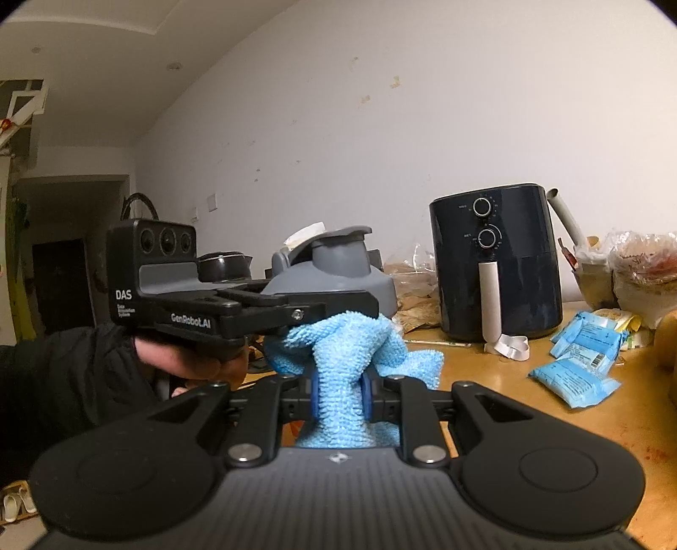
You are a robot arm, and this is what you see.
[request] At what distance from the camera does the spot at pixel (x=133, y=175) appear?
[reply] 238.9 cm.
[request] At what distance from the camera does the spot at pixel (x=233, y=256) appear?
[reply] 86.7 cm.
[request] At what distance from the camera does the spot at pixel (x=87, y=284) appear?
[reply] 361.4 cm.
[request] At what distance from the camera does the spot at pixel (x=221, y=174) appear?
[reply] 160.8 cm.
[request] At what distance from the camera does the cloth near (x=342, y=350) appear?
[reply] 12.0 cm.
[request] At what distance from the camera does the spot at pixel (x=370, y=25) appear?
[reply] 97.6 cm.
